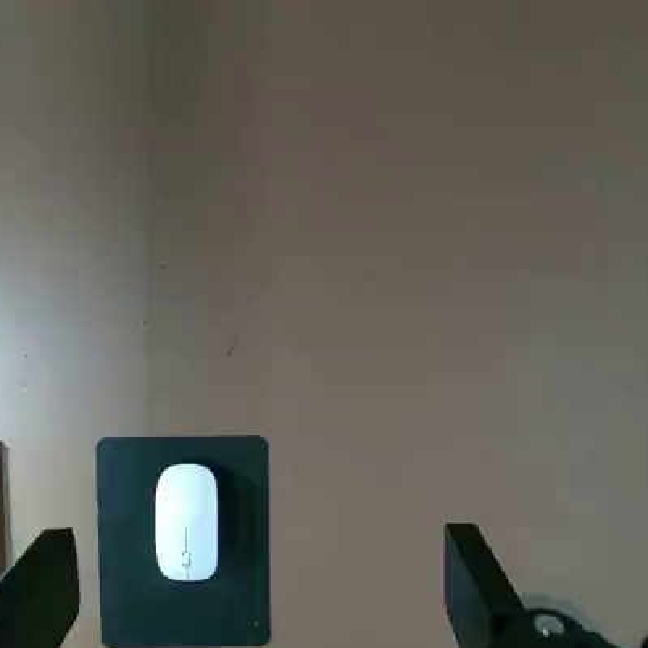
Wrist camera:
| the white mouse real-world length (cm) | 10.8 |
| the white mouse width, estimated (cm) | 5.6 |
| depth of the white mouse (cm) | 56.6 |
